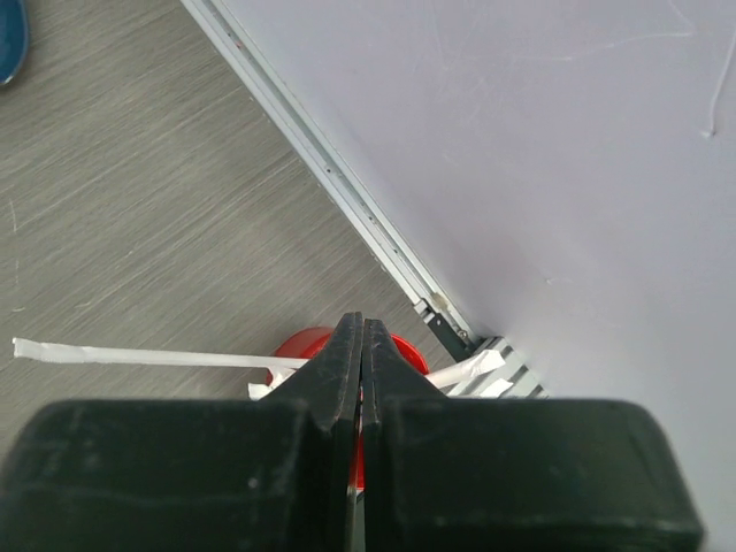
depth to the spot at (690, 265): 26.1cm
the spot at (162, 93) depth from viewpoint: 43.1cm
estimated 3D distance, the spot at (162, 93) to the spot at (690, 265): 45.6cm
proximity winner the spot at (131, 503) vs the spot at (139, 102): the spot at (131, 503)
